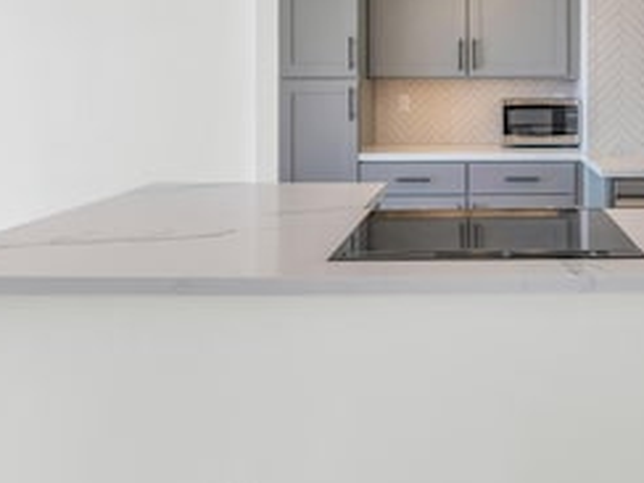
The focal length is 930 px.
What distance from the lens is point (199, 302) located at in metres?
2.03

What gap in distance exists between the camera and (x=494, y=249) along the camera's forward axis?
2.18 m

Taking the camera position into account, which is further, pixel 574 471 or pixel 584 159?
pixel 584 159

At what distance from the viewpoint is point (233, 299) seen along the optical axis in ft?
6.62

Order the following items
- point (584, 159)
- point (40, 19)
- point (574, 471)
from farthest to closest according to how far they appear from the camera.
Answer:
1. point (40, 19)
2. point (584, 159)
3. point (574, 471)

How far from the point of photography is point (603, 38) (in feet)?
15.5

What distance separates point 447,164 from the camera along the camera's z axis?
4.83 meters

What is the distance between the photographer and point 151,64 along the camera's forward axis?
5497mm

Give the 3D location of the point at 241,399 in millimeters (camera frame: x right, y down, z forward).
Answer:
(-158, 325, 2039)

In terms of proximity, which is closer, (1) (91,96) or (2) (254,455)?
(2) (254,455)

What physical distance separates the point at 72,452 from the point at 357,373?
0.62 m

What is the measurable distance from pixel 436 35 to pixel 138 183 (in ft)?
6.27

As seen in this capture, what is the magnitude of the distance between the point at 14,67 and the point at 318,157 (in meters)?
1.92

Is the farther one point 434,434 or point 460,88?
point 460,88

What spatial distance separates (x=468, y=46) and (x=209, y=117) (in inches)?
61.1

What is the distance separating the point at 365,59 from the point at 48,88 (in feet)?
6.12

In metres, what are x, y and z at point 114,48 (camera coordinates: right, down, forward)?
(-1.17, -1.12, 5.52)

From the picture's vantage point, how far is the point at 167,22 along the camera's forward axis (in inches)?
214

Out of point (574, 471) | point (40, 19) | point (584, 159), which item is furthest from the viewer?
point (40, 19)

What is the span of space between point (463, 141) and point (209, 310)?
11.6ft

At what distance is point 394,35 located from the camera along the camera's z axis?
200 inches

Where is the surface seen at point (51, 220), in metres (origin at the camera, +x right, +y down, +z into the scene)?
(-0.71, -0.07, 2.67)

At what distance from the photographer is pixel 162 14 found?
543 cm
